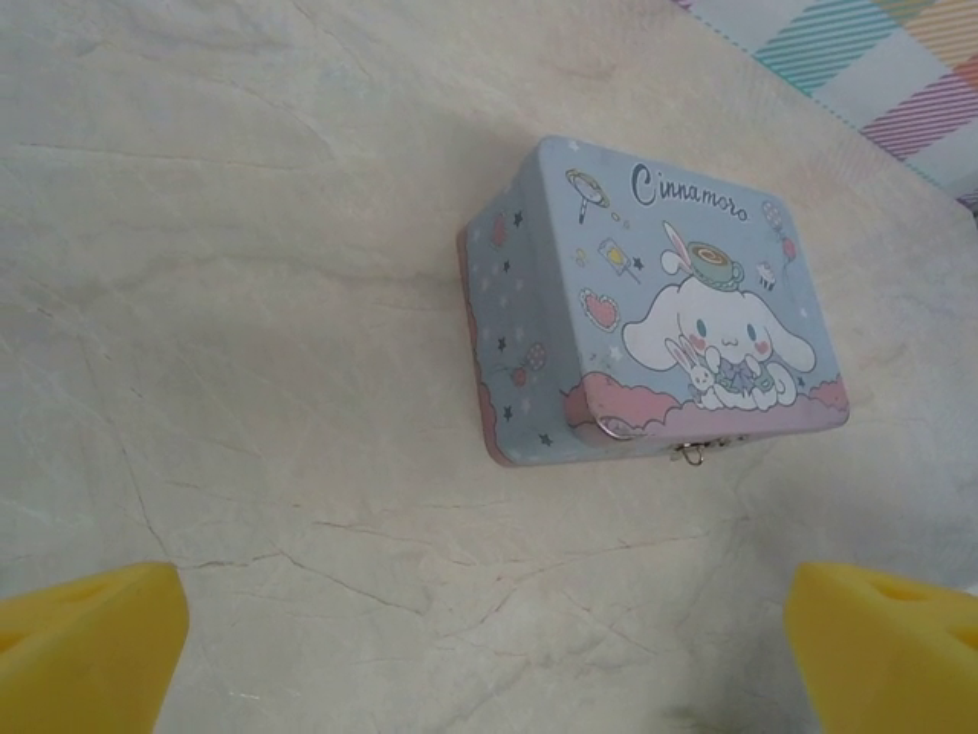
Q: need to line the fingers up with the pale blue cartoon-printed tin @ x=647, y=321, which way, left or right? Reply in plain English.
A: With the gripper as reference, the pale blue cartoon-printed tin sits to the right.
Q: Give the depth of the pale blue cartoon-printed tin relative to the camera. Reply in plain English.
A: In this image, the depth of the pale blue cartoon-printed tin is roughly 239 mm.
